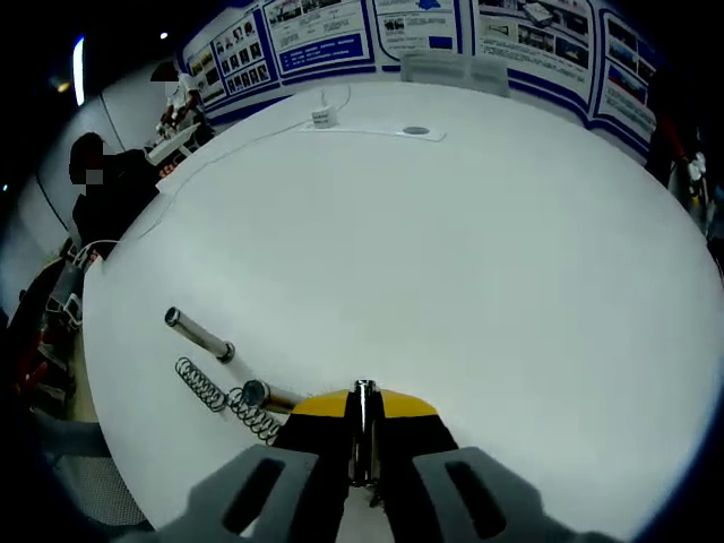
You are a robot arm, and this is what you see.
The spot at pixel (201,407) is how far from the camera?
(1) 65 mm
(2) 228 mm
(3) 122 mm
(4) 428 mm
(3)
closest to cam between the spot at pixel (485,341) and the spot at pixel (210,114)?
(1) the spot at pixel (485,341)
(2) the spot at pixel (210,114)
(1)
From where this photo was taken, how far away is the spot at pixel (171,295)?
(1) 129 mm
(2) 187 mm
(2)
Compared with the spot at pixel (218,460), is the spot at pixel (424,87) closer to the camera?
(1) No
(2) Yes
(1)
